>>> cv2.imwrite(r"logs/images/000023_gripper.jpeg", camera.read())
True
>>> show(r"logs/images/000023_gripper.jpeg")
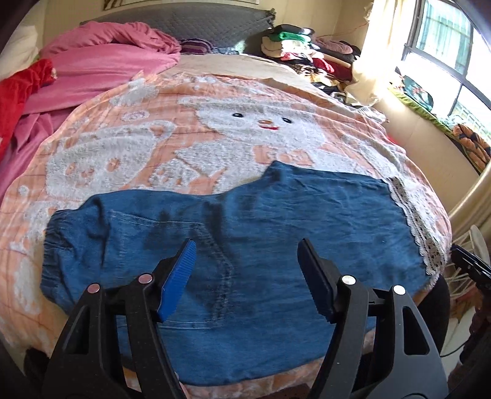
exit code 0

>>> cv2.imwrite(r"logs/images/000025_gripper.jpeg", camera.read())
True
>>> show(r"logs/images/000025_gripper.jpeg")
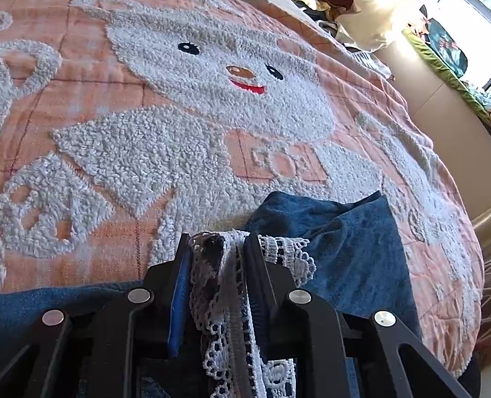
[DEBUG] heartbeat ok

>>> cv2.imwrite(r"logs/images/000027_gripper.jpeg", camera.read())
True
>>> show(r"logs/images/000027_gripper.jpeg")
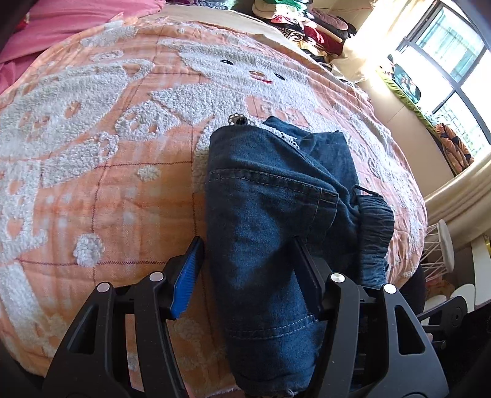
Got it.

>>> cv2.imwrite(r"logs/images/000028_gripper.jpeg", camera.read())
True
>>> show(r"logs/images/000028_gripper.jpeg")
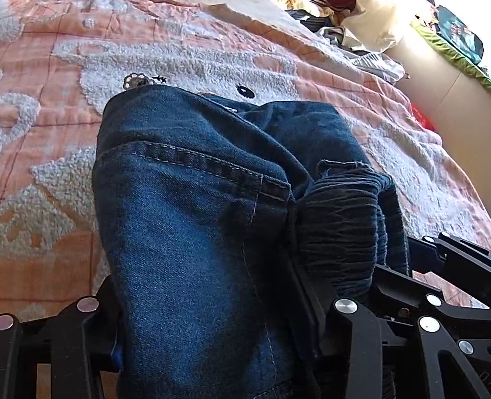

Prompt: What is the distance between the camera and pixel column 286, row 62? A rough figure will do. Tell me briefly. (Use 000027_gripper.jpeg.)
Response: Estimated at 15 inches.

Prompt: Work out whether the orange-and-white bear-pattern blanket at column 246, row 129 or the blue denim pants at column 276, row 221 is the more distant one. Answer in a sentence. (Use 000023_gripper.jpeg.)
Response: The orange-and-white bear-pattern blanket is the more distant one.

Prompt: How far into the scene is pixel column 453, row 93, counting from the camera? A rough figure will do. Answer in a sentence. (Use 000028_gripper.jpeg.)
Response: The camera is 53 inches from pixel column 453, row 93.

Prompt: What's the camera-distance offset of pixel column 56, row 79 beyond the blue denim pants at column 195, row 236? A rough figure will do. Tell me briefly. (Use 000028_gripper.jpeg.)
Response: About 6 inches.

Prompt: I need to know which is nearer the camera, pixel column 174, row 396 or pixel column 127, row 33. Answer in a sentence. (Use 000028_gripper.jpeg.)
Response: Pixel column 174, row 396 is nearer the lens.

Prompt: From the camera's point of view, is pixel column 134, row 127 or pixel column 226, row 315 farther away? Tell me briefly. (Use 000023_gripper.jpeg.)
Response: Probably pixel column 134, row 127.

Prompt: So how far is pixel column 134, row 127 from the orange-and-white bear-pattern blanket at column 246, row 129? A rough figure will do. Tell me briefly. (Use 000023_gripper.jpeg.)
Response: ~8 inches

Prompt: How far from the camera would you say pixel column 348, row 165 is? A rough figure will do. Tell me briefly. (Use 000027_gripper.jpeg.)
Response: 8 inches, roughly.

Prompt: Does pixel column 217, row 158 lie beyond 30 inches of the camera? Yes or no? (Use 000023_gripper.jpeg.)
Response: No

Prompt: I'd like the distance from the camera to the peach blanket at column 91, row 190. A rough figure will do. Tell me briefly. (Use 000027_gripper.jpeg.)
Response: Estimated at 4 inches.

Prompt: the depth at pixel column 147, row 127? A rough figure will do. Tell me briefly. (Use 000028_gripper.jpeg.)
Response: Looks like 4 inches.

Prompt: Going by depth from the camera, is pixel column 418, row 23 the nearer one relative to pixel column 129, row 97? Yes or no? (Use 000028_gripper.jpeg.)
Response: No

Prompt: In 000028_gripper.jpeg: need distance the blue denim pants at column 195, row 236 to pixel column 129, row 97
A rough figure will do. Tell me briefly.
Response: About 3 inches.

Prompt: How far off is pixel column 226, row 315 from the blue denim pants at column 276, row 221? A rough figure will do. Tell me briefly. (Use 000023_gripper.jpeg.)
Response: Around 4 inches, point to point.

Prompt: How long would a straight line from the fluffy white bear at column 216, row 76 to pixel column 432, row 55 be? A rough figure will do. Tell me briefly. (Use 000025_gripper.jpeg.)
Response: Approximately 73 inches.

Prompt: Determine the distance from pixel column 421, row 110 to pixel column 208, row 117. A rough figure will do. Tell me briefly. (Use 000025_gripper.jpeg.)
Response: Best guess: 71 inches.

